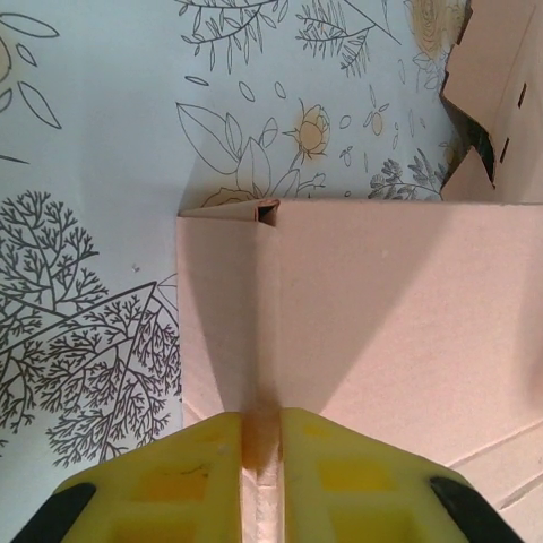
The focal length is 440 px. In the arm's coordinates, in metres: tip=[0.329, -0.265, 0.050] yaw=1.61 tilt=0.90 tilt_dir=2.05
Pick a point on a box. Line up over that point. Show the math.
Box: pixel (397, 295)
Where the gripper would land: (261, 433)
Offset right in the picture ≈ 0.040 m
Offset up in the picture ≈ 0.024 m
Picture right, in the arm's axes = (cos(yaw), sin(yaw)) = (cos(1.61), sin(1.61)) = (-0.039, 0.999)
Picture up, in the arm's axes = (-sin(yaw), cos(yaw)) = (-0.999, -0.039)
Move = offset right × picture right + offset up × picture up = 0.040 × (-0.039, 0.999) + 0.024 × (-0.999, -0.039) = (-0.026, 0.039) m
Target = tip + move = (0.329, -0.265) + (-0.026, 0.039) = (0.303, -0.226) m
Length of the move = √((-0.026)² + 0.039²) = 0.047 m
Lined up before the move (within 0.02 m)? 0.047 ≥ 0.02, so no
